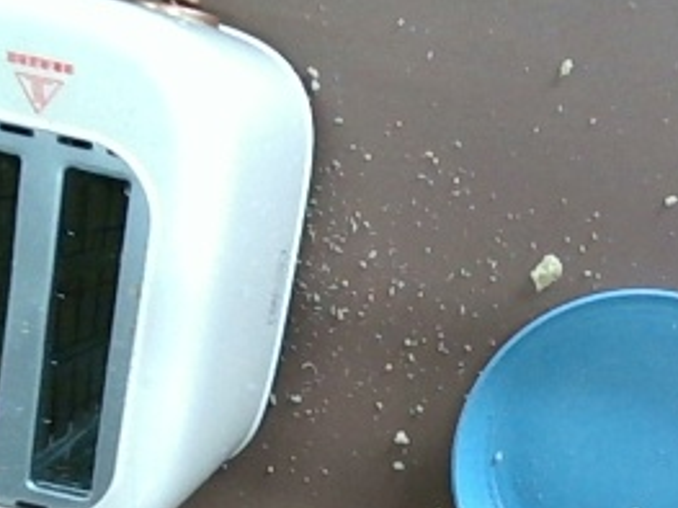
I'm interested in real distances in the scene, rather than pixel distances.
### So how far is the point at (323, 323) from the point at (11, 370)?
Around 184 mm.

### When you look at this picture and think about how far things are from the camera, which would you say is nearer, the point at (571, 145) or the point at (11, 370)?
The point at (11, 370).

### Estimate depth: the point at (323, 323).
Around 551 mm.

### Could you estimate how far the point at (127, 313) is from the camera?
Around 396 mm.

